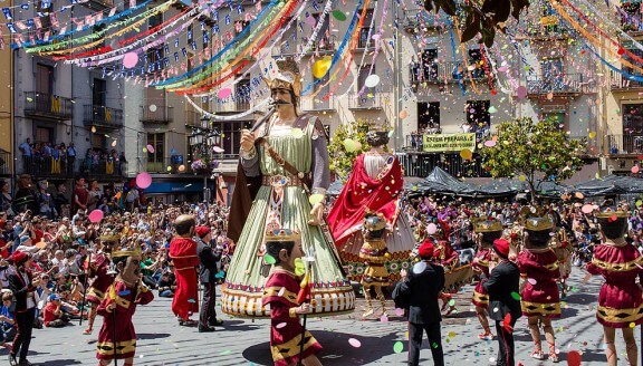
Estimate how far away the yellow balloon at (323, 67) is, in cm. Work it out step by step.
Opposite edges: (327, 55), (315, 78)
Actual size ≈ 26.7 cm
Size in the image = √((327 - 315)² + (78 - 55)²) = 26 px
Focal length ≈ 680 px
Distance from the camera = focal length × actual size / size in the image = 680 × 26.7 / 26 = 698.3 cm
